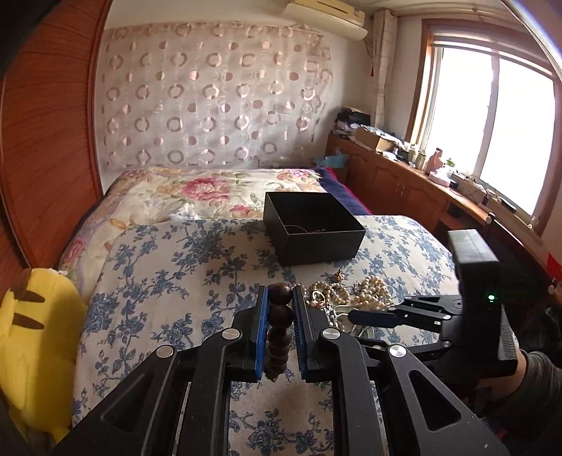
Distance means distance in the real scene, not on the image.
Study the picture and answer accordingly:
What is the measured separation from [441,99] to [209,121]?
2193mm

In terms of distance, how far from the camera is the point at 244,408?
5.69 inches

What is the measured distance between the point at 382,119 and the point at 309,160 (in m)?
0.93

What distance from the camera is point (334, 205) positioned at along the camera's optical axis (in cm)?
38.2

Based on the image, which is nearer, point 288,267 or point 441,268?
point 288,267

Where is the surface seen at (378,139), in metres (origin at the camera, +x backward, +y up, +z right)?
(-1.557, 0.840, 0.822)

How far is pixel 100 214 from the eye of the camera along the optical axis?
67.7cm

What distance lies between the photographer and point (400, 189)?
142.3cm

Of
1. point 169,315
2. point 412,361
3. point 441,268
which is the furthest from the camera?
point 441,268

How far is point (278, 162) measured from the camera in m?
2.17

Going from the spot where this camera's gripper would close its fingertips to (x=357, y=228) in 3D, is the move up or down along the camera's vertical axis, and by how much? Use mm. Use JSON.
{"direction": "up", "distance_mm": 50}

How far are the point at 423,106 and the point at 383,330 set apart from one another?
218.4 cm

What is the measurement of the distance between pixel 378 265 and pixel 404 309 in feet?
0.50

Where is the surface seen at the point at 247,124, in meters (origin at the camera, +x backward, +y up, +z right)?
(-1.842, 1.093, -0.321)

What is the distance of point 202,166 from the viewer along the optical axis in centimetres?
193.9

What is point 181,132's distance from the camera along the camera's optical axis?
1662 millimetres

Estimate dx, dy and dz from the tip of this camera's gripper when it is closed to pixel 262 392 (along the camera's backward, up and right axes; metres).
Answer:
(-0.030, -0.106, -0.016)

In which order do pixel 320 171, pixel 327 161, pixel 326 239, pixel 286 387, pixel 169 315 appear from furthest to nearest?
pixel 327 161 > pixel 320 171 > pixel 326 239 > pixel 169 315 > pixel 286 387

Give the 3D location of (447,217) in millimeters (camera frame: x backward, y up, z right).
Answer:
(-1070, 136, 1062)

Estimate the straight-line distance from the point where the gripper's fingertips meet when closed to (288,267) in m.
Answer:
0.17

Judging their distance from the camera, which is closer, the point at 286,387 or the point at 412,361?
the point at 412,361

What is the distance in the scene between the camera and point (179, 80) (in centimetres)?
135.8

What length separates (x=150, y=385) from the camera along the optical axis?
4.9 centimetres

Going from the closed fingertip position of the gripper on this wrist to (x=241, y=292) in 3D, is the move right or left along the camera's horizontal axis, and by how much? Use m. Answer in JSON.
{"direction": "left", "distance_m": 0.048}

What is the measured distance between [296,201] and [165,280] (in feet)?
0.84

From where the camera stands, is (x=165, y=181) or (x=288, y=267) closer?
(x=288, y=267)

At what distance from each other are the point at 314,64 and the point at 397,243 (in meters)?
2.13
